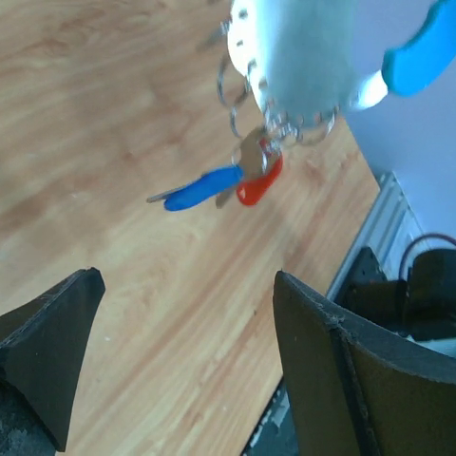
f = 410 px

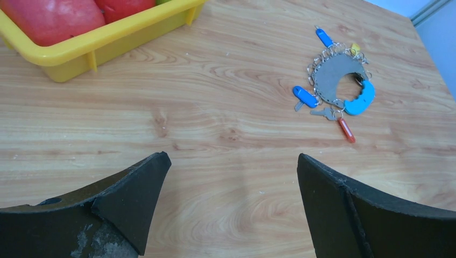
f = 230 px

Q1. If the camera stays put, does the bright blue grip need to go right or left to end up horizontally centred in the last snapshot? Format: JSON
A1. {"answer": "left"}

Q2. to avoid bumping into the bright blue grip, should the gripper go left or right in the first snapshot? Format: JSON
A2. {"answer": "left"}

